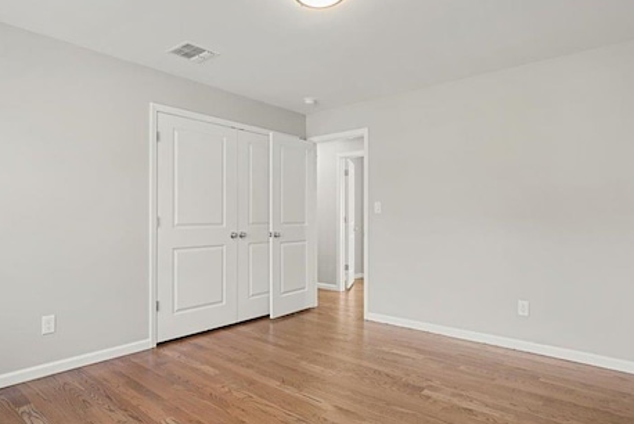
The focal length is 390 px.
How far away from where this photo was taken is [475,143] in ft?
12.4

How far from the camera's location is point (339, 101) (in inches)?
180

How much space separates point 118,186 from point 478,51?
312 centimetres

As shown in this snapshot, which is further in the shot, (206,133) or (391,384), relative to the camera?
(206,133)

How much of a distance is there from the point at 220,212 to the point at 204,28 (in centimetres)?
179

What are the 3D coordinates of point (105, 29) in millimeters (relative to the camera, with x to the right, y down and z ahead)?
(-1491, -1280, 2702)

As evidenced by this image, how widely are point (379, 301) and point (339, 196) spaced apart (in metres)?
2.39

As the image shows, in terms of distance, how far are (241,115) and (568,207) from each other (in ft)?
10.4

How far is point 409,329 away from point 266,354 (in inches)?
63.4

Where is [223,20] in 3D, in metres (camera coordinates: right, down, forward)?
(-0.64, -1.29, 2.63)

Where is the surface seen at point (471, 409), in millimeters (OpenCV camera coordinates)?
(906, 1168, 2344)

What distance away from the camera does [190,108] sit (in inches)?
147

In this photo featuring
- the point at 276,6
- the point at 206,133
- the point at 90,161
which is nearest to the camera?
the point at 276,6

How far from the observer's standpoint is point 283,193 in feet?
15.2

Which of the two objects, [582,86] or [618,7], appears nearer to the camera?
[618,7]

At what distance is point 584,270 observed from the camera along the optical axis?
10.5 ft

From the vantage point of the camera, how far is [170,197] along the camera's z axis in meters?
3.53

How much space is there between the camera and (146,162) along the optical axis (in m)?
3.35

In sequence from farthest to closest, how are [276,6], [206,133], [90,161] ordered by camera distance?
[206,133]
[90,161]
[276,6]

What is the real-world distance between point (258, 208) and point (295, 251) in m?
0.78

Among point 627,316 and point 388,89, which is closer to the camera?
point 627,316

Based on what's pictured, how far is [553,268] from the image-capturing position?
11.0 ft

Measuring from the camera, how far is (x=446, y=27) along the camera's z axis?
279 centimetres
